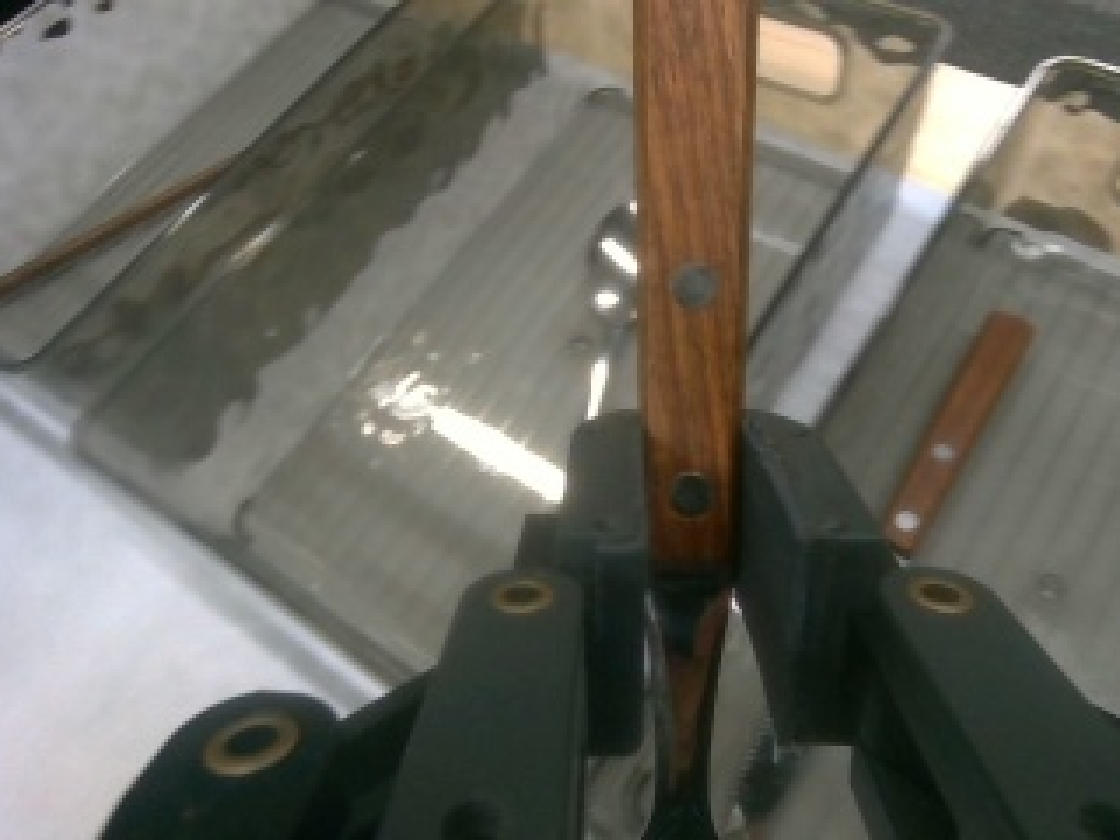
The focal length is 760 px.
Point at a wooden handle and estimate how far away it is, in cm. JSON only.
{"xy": [691, 36], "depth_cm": 8.0}
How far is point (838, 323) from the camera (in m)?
0.29
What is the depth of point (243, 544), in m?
0.28
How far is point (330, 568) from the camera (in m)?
0.27
